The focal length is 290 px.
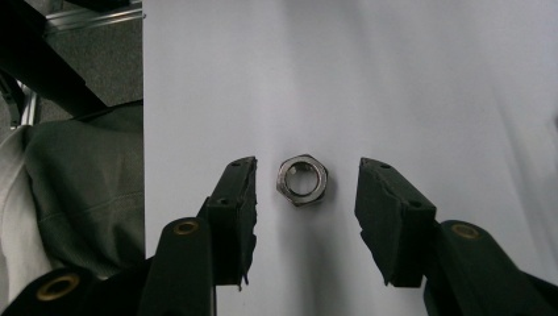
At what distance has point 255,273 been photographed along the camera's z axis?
127 millimetres

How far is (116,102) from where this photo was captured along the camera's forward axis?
0.911 m

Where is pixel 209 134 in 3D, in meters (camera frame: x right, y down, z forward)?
(-0.036, -0.012, 0.148)

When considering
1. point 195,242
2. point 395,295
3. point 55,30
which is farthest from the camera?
point 55,30

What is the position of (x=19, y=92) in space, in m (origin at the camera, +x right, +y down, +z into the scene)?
(-0.878, -0.220, 0.961)

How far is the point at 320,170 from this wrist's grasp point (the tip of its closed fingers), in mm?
12

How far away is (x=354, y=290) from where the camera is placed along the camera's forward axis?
0.119m

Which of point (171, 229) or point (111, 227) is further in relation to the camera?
point (111, 227)

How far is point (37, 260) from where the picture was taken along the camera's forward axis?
203 millimetres

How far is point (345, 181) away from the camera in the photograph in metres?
0.132

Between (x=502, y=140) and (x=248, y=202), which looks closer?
(x=248, y=202)

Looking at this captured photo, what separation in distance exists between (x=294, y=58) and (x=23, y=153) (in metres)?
0.258

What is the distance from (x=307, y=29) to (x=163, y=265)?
5.59 inches

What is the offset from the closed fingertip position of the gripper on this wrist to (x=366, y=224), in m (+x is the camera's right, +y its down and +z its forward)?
(0.019, 0.014, -0.023)

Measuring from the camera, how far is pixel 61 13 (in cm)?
104.6

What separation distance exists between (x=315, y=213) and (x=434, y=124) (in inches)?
2.74

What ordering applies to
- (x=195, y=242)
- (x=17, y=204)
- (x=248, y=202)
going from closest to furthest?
(x=195, y=242) < (x=248, y=202) < (x=17, y=204)

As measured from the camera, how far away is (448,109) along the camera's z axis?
133 millimetres

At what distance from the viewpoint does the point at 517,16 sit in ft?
0.462

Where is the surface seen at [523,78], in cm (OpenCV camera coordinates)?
(11.4, -3.7, 13.2)

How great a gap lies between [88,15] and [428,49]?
1.254m

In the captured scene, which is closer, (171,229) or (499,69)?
(171,229)

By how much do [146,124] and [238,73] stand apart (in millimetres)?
58

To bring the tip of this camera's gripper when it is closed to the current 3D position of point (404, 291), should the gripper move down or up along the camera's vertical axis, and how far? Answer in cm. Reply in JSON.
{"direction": "down", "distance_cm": 4.8}

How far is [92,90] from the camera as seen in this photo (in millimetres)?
939

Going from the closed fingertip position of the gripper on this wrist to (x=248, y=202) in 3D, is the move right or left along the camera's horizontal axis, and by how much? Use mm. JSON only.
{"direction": "left", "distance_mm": 18}
